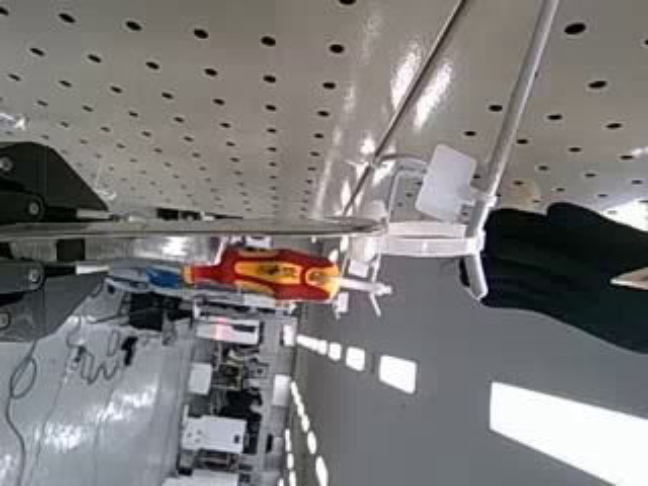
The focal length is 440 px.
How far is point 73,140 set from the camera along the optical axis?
31.4 cm

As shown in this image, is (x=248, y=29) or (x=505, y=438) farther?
(x=505, y=438)

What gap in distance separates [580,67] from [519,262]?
135mm

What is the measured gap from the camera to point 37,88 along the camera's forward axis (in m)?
0.238

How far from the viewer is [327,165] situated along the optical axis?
31.5cm

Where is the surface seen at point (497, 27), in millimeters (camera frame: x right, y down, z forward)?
(63, -79, 166)

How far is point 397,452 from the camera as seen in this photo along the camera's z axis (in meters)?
3.420

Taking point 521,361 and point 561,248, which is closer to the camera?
point 561,248

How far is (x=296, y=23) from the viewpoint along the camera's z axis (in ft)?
0.563

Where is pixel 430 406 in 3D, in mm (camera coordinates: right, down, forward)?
(736, 1145, 3147)

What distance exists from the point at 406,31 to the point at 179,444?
6208mm

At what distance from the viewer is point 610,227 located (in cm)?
26.1

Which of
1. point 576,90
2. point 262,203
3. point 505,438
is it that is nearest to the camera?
point 576,90

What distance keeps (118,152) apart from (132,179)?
6.7 cm

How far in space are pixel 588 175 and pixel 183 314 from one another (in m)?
4.137

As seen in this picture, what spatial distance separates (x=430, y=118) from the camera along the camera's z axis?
23.6cm

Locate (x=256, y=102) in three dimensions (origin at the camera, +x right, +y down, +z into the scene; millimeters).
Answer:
(-37, -76, 235)

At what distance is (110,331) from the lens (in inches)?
128.77

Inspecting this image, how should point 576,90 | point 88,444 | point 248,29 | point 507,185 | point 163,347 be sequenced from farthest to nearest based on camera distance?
point 163,347, point 88,444, point 507,185, point 576,90, point 248,29

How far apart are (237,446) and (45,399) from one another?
3.501m

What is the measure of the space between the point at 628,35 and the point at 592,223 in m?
0.125

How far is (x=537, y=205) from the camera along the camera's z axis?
34.5cm

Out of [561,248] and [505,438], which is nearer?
[561,248]
